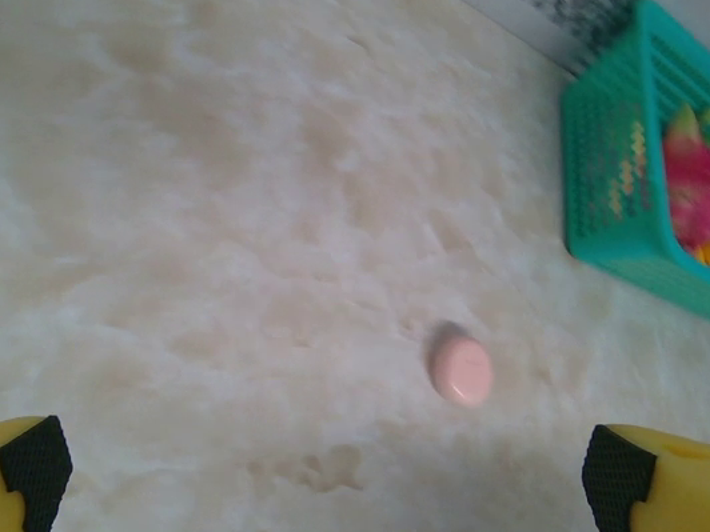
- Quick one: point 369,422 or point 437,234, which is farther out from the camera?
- point 437,234
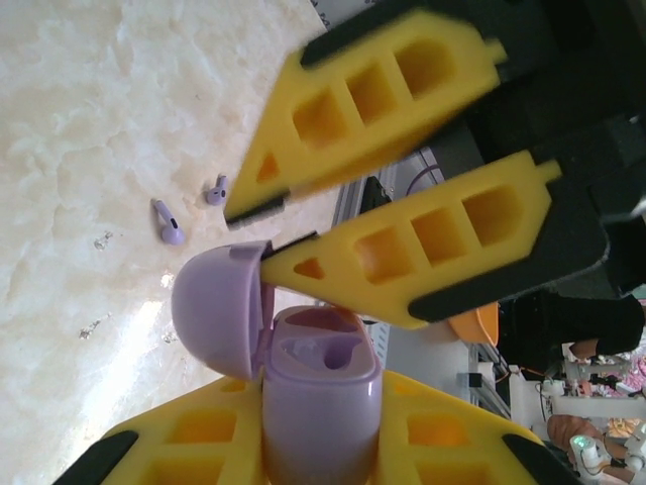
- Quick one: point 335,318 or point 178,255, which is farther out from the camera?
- point 178,255
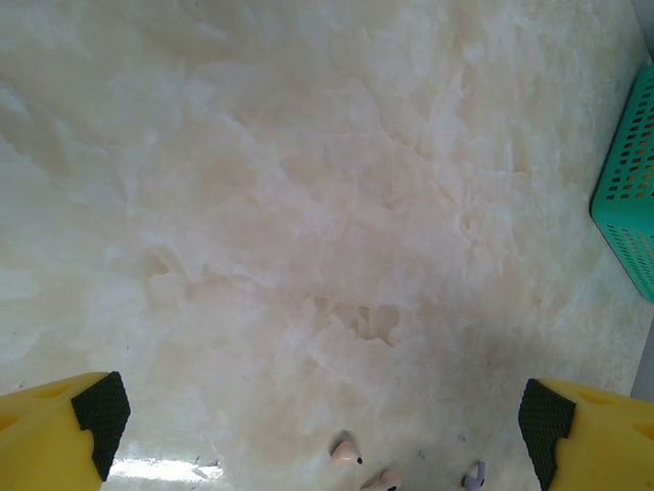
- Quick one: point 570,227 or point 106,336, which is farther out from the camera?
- point 570,227
